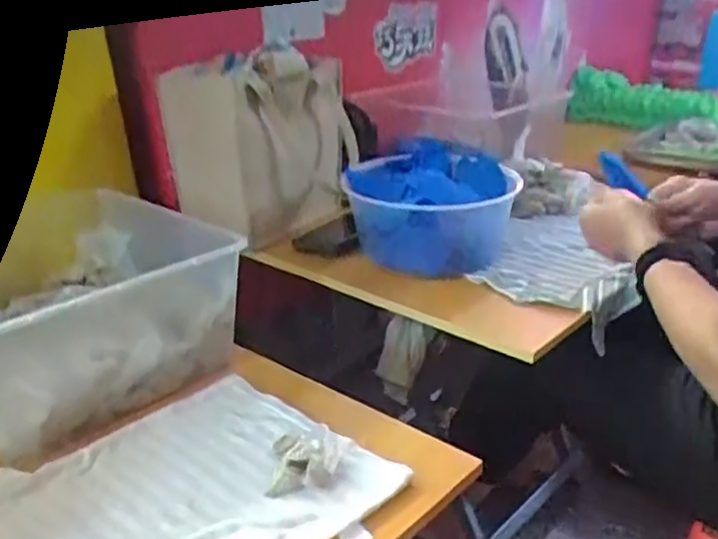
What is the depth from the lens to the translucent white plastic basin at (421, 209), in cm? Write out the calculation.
Edge pixels: (342, 187), (523, 187)
Actual size across the line of sight ≈ 23.8 cm
Size in the image = 523 - 342 = 181 px
Focal length ≈ 690 px
Depth = focal length · actual size / size in the image = 690 · 23.8 / 181 = 90.7 cm
